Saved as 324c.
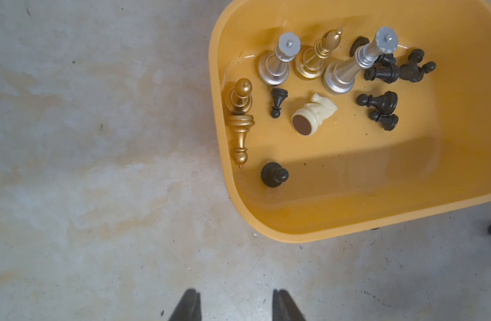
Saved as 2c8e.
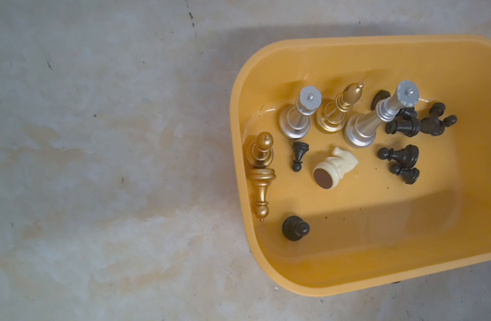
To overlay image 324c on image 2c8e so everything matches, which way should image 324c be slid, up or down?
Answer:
down
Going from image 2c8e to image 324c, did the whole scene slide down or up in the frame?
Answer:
up
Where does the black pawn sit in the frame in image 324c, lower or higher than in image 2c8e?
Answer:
higher
